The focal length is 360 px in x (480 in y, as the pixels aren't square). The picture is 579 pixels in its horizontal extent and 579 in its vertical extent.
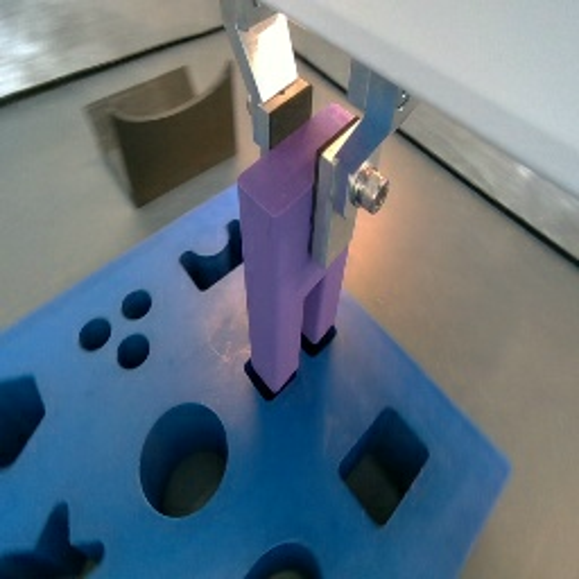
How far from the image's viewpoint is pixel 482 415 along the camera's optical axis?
24.5 cm

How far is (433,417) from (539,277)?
0.200m

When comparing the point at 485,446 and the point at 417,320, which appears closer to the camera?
the point at 485,446

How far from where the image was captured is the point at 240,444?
0.179 meters

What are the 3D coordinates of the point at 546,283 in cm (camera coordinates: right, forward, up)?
(23.1, 30.7, 0.5)

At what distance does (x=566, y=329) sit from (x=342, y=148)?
0.905 feet

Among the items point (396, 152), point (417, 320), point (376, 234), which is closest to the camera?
point (417, 320)

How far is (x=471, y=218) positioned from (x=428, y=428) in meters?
0.225

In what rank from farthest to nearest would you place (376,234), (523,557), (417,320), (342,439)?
(376,234)
(417,320)
(523,557)
(342,439)

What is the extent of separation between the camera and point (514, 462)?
22.9 centimetres

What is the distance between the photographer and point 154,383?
0.194m

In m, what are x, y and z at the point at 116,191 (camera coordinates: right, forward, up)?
(-0.168, 0.355, 0.076)

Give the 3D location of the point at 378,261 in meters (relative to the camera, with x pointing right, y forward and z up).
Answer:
(0.086, 0.316, 0.021)

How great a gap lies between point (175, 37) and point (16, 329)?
0.445 m

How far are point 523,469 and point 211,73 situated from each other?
47.6 cm

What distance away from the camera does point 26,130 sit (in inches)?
15.98

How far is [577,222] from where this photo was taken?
319 mm

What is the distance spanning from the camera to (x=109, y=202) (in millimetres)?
346

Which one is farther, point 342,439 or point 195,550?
point 342,439

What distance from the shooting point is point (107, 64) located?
0.480m

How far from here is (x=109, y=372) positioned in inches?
7.76

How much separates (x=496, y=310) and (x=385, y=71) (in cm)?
27.1
